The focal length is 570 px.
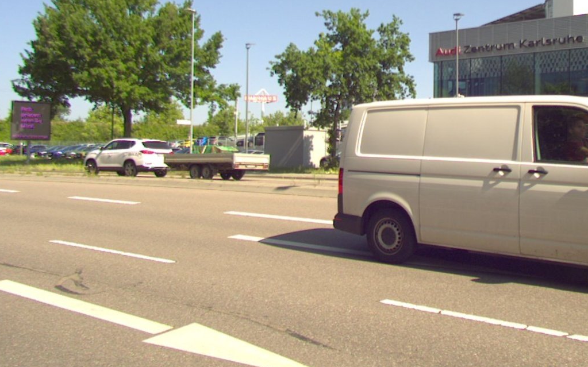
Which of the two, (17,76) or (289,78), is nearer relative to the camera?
(289,78)

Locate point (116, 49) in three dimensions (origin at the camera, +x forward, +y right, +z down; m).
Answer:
(41.13, -12.01, -9.09)

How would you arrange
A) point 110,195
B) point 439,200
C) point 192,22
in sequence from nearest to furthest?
point 439,200, point 110,195, point 192,22

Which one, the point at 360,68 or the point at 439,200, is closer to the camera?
the point at 439,200

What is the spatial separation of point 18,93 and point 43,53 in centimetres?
669

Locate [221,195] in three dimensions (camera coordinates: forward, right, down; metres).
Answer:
(15.82, -1.86, 0.30)

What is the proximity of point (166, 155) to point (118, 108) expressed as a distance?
20543 millimetres

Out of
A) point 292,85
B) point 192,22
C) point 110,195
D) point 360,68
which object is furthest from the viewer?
point 192,22

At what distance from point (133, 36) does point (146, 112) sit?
5638 mm

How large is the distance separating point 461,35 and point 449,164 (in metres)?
43.2

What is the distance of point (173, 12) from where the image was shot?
4580 centimetres

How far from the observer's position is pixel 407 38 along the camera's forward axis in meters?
31.1

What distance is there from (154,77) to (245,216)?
40.6 metres

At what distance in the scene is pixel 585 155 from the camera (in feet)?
17.3

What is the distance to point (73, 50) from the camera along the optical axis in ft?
129

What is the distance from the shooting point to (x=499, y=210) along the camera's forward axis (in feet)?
18.7

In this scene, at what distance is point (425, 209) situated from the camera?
20.7 ft

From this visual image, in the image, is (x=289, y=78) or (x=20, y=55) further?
(x=20, y=55)

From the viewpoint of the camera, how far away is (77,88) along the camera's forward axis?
3921cm

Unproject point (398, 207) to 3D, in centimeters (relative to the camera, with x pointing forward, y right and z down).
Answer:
(655, 122, 27)

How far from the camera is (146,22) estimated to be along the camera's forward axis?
144 feet

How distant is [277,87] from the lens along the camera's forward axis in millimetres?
29657

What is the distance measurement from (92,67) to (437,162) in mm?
40699
